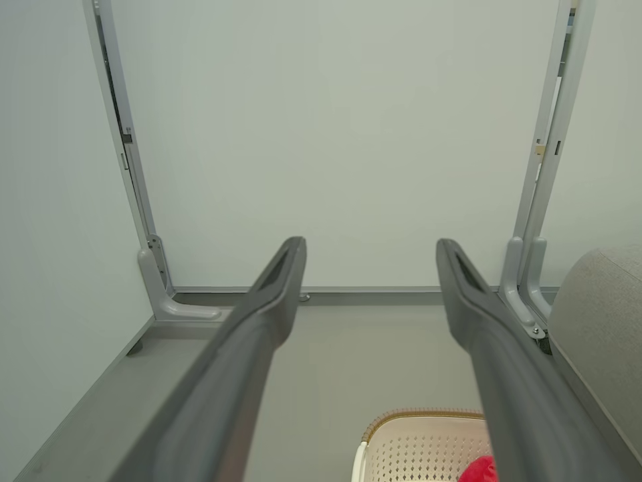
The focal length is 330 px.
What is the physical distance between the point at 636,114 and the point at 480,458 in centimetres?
84.9

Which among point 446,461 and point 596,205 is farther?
point 596,205

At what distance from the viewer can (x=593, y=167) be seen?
0.732m

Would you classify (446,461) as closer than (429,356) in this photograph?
Yes

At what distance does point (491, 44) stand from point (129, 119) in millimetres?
825

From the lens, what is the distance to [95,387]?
662 mm

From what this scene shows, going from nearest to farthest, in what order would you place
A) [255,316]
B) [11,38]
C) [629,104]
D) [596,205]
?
[255,316]
[11,38]
[629,104]
[596,205]

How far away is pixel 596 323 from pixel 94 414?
97.8 cm

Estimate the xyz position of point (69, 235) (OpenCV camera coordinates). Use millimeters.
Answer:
(-426, -9, 593)

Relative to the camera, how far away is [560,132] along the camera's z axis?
0.710 metres

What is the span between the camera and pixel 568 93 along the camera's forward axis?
2.211ft

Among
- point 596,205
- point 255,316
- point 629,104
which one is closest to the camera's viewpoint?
point 255,316

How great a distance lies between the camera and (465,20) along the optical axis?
637 millimetres

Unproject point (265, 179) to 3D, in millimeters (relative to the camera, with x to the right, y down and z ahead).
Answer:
(-133, -150, 814)

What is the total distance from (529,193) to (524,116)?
199 mm

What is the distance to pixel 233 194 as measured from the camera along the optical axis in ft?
2.742

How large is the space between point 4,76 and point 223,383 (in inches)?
24.60

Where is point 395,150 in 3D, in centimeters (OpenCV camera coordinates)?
(17.9, -21.8, 76.2)

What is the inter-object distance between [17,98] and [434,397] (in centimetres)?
87.8

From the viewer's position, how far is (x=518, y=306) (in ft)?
2.651

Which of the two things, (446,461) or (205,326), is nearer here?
(446,461)

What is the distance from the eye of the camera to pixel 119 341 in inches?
28.50

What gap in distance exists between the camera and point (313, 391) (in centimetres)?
71.8
